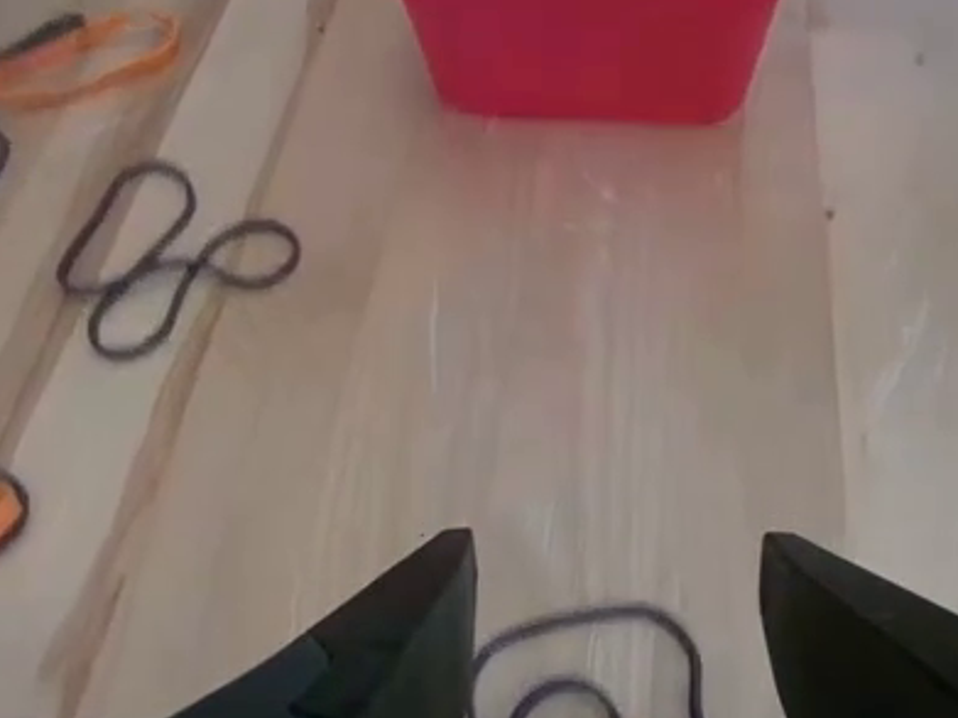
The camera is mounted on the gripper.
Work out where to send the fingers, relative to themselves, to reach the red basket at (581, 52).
0 cm to the left; 8 cm up; 18 cm forward
